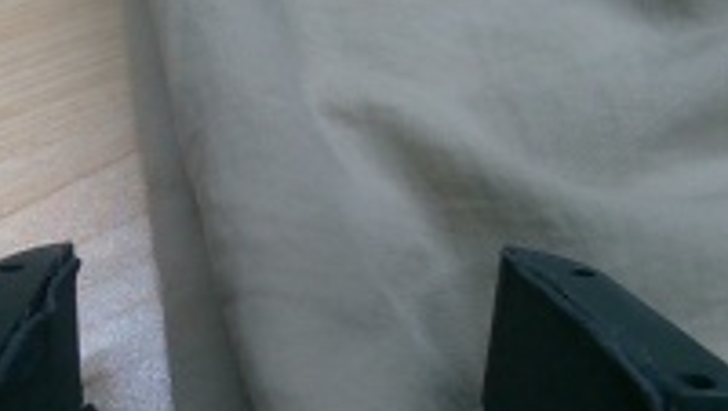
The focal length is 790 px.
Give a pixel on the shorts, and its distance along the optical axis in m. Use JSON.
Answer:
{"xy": [529, 100], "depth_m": 0.130}

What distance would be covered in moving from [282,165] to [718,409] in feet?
0.188

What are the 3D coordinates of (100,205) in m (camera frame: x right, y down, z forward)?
(-0.041, 0.000, 0.119)

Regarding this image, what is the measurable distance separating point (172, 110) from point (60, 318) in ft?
0.151

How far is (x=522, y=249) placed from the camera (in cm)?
9.9

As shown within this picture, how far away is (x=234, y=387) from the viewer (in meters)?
0.091

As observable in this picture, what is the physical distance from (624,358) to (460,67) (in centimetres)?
6.7

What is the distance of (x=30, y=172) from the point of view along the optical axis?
0.395 ft

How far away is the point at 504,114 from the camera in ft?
0.414

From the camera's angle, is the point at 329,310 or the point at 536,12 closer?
the point at 329,310

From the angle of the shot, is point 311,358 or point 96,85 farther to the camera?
point 96,85

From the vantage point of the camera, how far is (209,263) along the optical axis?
9.9 cm

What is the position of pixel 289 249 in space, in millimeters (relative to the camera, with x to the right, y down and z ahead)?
(-10, 5, 98)

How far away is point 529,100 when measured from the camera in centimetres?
13.0

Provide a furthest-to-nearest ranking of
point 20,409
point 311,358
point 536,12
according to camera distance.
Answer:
1. point 536,12
2. point 311,358
3. point 20,409

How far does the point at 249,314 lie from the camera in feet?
0.306

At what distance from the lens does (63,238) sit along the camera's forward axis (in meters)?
0.115

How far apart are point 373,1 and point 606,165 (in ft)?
0.159
